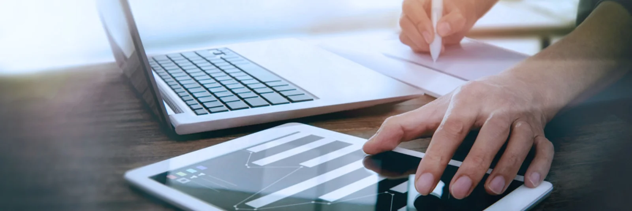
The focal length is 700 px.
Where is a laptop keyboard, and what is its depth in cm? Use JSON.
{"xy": [224, 81], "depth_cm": 79.3}
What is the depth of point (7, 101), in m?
0.670
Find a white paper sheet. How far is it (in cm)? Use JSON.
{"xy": [459, 59], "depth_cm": 91.9}
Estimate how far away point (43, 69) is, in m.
0.735
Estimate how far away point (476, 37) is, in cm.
104.6
